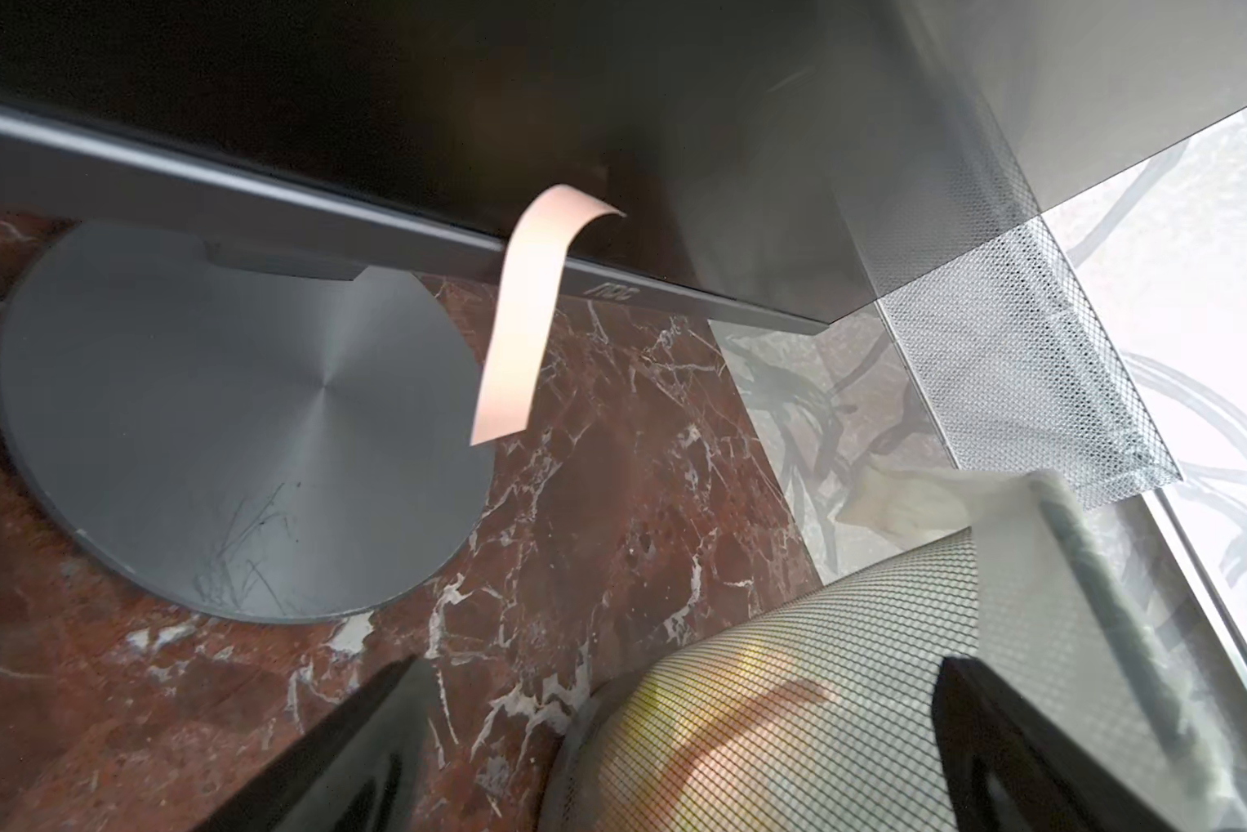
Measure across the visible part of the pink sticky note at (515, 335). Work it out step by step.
Physical size ≈ 6.8 cm
Endpoints: (471, 443), (577, 189)
Apparent size = sqrt((577 - 471)^2 + (443 - 189)^2) = 275 px
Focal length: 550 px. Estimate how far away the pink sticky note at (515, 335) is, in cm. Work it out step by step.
Distance = focal length * physical size / apparent size = 550 * 6.8 / 275 = 13.6 cm
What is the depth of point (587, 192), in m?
0.128
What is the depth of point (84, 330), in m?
0.197
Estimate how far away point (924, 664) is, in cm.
19.9
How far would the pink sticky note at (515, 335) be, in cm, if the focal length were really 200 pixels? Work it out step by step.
Distance = focal length * physical size / apparent size = 200 * 6.8 / 275 = 4.9 cm
